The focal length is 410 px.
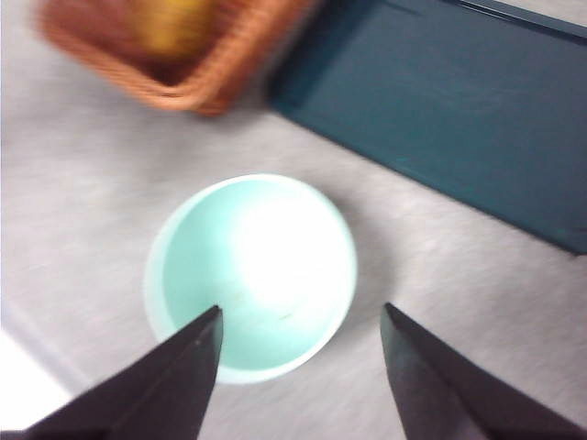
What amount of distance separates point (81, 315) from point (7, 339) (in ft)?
0.21

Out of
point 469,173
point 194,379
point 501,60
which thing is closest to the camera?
point 194,379

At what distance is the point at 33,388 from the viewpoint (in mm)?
297

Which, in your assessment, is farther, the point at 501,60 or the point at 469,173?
the point at 501,60

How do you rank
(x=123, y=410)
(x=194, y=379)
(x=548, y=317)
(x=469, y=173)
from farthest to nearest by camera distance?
(x=469, y=173) → (x=548, y=317) → (x=194, y=379) → (x=123, y=410)

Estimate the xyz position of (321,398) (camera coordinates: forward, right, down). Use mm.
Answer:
(258, 13, 112)

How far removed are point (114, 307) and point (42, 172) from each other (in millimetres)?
149

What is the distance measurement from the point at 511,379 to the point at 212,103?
275 mm

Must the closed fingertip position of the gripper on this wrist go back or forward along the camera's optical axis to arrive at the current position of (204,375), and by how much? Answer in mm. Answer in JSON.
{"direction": "back", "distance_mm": 20}

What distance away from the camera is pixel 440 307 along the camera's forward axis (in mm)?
262

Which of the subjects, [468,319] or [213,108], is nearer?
[468,319]

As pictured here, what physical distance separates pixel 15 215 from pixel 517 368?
0.40 meters

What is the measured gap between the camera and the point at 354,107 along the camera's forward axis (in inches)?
12.62

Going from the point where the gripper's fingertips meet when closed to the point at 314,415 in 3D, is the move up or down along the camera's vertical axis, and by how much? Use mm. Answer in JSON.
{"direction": "down", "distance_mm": 92}

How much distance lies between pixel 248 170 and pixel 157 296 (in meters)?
0.12

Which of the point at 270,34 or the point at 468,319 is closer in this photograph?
the point at 468,319

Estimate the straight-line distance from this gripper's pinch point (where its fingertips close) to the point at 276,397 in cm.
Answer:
16.4

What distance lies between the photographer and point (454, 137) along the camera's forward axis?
0.30m

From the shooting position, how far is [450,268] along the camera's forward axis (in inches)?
10.60

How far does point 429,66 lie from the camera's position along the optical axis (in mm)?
319

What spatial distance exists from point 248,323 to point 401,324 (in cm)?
19.1

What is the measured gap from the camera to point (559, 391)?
0.769 ft

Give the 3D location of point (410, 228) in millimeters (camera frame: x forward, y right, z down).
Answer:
(283, 75, 7)

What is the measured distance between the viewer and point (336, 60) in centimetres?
34.0

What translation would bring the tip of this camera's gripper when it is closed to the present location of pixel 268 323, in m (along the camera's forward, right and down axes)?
(0.156, -0.023, 0.041)

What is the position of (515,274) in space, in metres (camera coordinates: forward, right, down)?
(0.260, 0.134, 0.035)

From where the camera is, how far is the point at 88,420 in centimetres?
6.9
